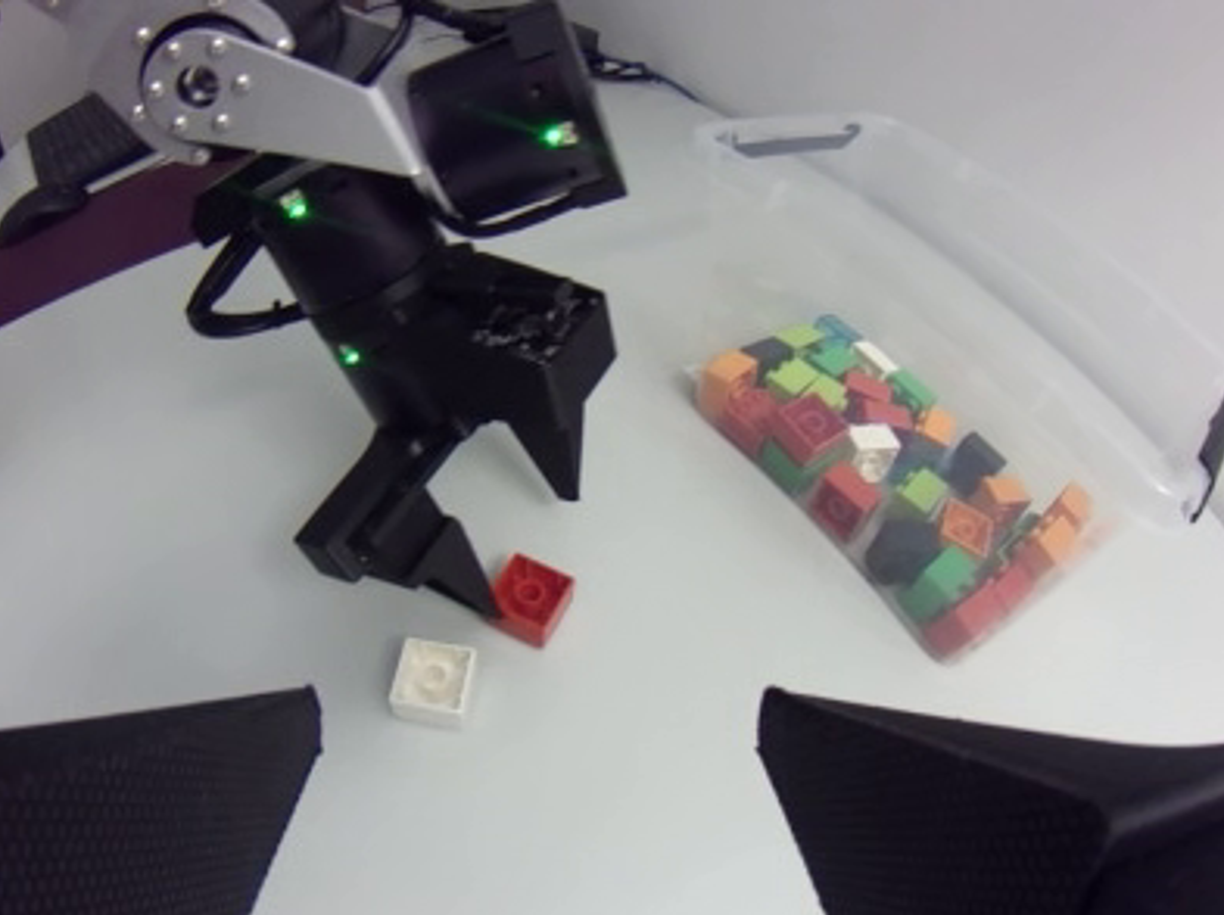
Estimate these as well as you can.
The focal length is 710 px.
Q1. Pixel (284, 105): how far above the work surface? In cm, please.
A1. 24.0 cm

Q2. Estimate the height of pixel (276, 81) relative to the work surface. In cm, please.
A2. 24.7 cm

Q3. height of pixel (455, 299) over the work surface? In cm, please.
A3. 16.3 cm

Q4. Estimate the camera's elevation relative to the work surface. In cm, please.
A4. 30.0 cm

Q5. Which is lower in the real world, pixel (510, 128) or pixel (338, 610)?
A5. Pixel (338, 610)

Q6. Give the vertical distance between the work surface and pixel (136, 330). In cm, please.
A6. 0.0 cm

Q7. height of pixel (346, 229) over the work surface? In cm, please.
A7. 18.9 cm

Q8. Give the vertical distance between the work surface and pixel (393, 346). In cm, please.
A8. 14.8 cm

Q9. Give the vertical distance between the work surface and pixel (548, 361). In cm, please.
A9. 16.5 cm

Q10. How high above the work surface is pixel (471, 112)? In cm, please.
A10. 23.2 cm

